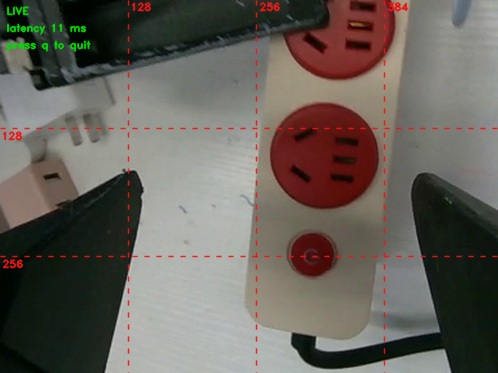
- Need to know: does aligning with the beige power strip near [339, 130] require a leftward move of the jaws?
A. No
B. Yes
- A
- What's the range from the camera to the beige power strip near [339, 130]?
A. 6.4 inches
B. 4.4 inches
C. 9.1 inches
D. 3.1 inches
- A
